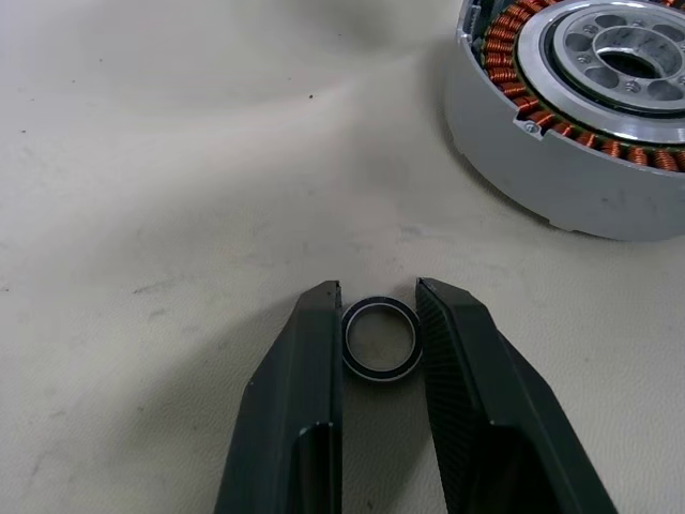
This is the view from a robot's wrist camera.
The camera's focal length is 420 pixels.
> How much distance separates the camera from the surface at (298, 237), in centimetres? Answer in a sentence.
Measured from the camera, the surface at (298, 237) is 11.2 cm away.
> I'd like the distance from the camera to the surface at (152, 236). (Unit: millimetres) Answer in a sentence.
Looking through the camera, the surface at (152, 236) is about 113 mm away.
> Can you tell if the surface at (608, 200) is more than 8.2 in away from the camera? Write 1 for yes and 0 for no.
0
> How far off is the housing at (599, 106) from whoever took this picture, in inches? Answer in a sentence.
Seen from the camera, the housing at (599, 106) lies at a depth of 4.1 in.
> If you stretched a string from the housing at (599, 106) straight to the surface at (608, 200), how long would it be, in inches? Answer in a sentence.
The direct distance between the housing at (599, 106) and the surface at (608, 200) works out to 1.0 in.
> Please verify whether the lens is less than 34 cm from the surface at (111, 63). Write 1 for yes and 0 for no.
1
